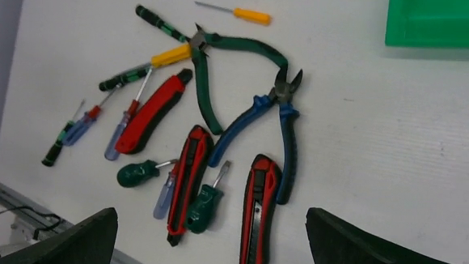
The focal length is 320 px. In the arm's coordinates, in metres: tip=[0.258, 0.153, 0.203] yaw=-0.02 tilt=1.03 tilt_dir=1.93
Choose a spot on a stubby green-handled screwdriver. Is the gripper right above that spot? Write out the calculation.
Stubby green-handled screwdriver: at (202, 210)
Spot straight below the gripper: (320, 201)
Error right in the picture ≈ -0.132 m
Error up in the picture ≈ -0.011 m
Picture right, in the arm's axes = (cos(yaw), sin(yaw)) = (cos(-0.02), sin(-0.02)) = (1.000, -0.020)
Picture up, in the arm's axes = (-sin(yaw), cos(yaw)) = (0.020, 1.000)
Move = error right * picture right + error up * picture up = -0.132 * (1.000, -0.020) + (-0.011) * (0.020, 1.000) = (-0.132, -0.008) m
New position = tip + move = (0.258, 0.153) + (-0.132, -0.008) = (0.126, 0.145) m
Distance to move = sqrt((-0.132)^2 + (-0.008)^2) = 0.132 m
Lined up (within 0.02 m)? 0.132 >= 0.02, so no
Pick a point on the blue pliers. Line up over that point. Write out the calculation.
Blue pliers: at (283, 91)
Spot straight below the gripper: (320, 201)
Error right in the picture ≈ -0.031 m
Error up in the picture ≈ 0.119 m
Picture right, in the arm's axes = (cos(yaw), sin(yaw)) = (cos(-0.02), sin(-0.02)) = (1.000, -0.020)
Picture up, in the arm's axes = (-sin(yaw), cos(yaw)) = (0.020, 1.000)
Move = error right * picture right + error up * picture up = -0.031 * (1.000, -0.020) + 0.119 * (0.020, 1.000) = (-0.029, 0.120) m
New position = tip + move = (0.258, 0.153) + (-0.029, 0.120) = (0.229, 0.273) m
Distance to move = sqrt((-0.029)^2 + 0.120^2) = 0.123 m
Lined up before the move (within 0.02 m)? 0.123 >= 0.02, so no
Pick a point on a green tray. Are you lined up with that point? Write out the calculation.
Green tray: at (428, 9)
Spot straight below the gripper: (320, 201)
Error right in the picture ≈ 0.104 m
Error up in the picture ≈ 0.176 m
Picture right, in the arm's axes = (cos(yaw), sin(yaw)) = (cos(-0.02), sin(-0.02)) = (1.000, -0.020)
Picture up, in the arm's axes = (-sin(yaw), cos(yaw)) = (0.020, 1.000)
Move = error right * picture right + error up * picture up = 0.104 * (1.000, -0.020) + 0.176 * (0.020, 1.000) = (0.108, 0.174) m
New position = tip + move = (0.258, 0.153) + (0.108, 0.174) = (0.366, 0.327) m
Distance to move = sqrt(0.108^2 + 0.174^2) = 0.205 m
Lined up (within 0.02 m)? 0.205 >= 0.02, so no
